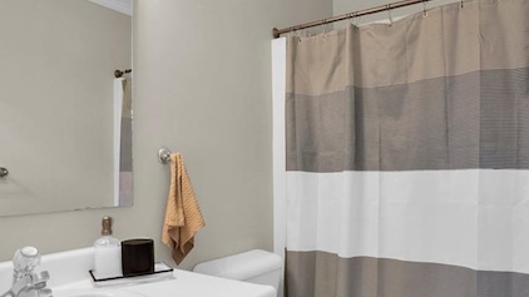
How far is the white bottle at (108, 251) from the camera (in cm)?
127.9
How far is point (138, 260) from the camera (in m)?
1.29
